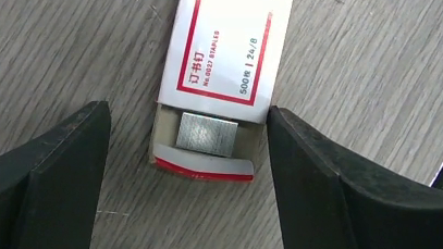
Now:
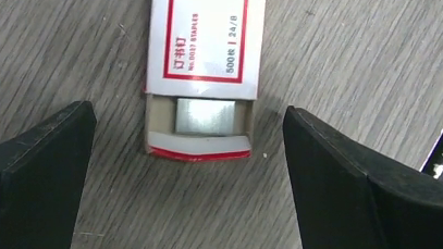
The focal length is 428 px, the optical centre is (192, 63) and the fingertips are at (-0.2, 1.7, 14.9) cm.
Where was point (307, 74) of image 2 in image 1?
[335, 61]
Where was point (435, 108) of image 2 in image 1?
out of view
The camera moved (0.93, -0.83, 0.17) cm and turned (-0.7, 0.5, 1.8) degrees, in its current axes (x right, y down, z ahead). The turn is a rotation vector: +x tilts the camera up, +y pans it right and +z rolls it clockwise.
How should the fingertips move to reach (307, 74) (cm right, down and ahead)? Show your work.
Match in image 1: (335, 61)
Lens distortion: small
With the camera's turn undone = (335, 61) rotated by (0.7, -0.5, -1.8) degrees = (331, 51)
Shift in x = 331 - 307 = 24 px
Pixels from centre = 331 - 192 = 139 px
Depth = (focal length * move right - pixels from centre * move ahead) / shift = (428 * 0.93 - 139 * 0.17) / 24 = (398.04 - 23.63) / 24 = 374.41 / 24 = 15.6 cm
Right of the camera = (x - centre x) * depth / focal length = (307 - 192) * 15.6 / 428 = 4.2 cm
Down from the camera = (y - centre y) * depth / focal length = (74 - 63) * 15.6 / 428 = 0.4 cm
From the fingertips = (right, down, depth) - fingertips = (4.2, 0.4, 15.6) - (-0.2, 1.7, 14.9) = (4.4, -1.3, 0.7) cm
Would the fingertips close on that exact spot? maybe
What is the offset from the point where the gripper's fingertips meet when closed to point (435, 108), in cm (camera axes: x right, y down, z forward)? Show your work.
Match in image 1: out of view, so can't triangulate
Estimated depth ~ 16.3 cm
Right of the camera = (x - centre x) * depth / focal length = (435 - 192) * 16.3 / 428 = 9.3 cm
Down from the camera = (y - centre y) * depth / focal length = (108 - 63) * 16.3 / 428 = 1.7 cm
From the fingertips = (right, down, depth) - fingertips = (9.3, 1.7, 16.3) - (-0.2, 1.7, 14.9) = (9.5, 0.0, 1.4) cm
Would the fingertips close on that exact spot? no
